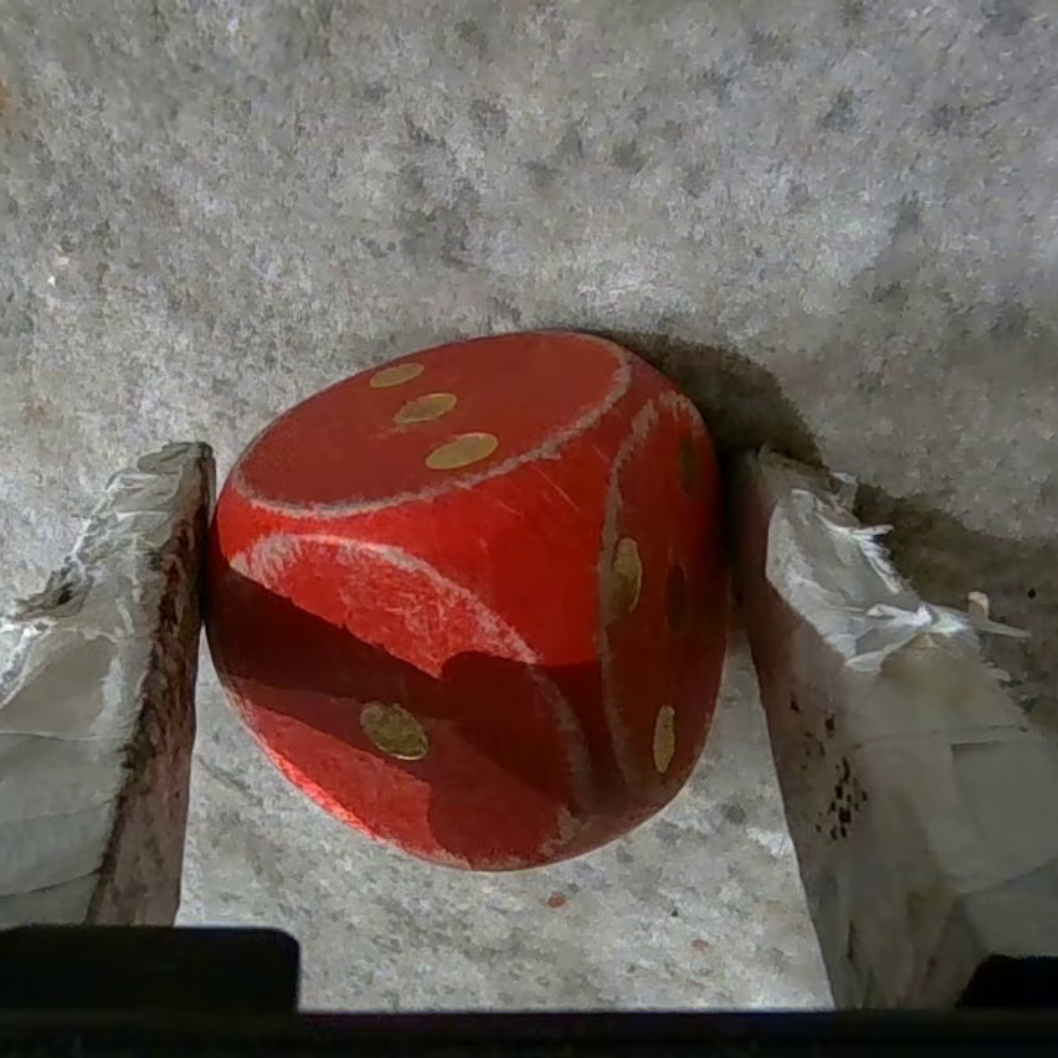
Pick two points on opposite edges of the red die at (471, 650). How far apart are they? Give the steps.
True span ≈ 6.1 cm
Edges: (444, 344), (492, 870)
Apparent span = √((492 − 444)² + (870 − 344)²) = 528 px
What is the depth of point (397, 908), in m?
0.227
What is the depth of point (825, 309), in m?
0.105
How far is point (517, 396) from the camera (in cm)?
10.1
